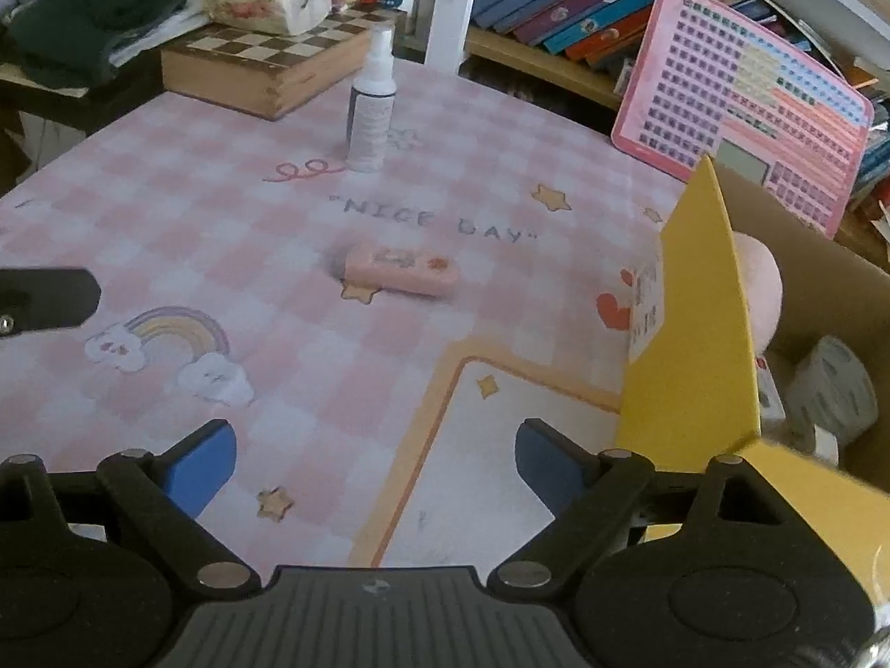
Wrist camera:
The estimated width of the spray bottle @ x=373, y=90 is 3.1 cm.
